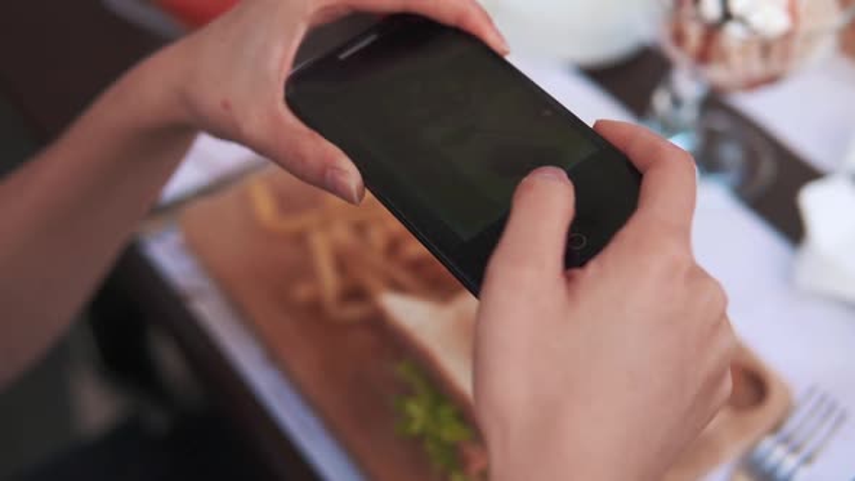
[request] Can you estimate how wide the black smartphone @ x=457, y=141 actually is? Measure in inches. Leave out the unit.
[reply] 2.4
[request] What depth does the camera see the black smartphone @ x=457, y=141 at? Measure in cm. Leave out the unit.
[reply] 39.1
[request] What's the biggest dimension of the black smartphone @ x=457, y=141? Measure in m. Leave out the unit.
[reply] 0.112
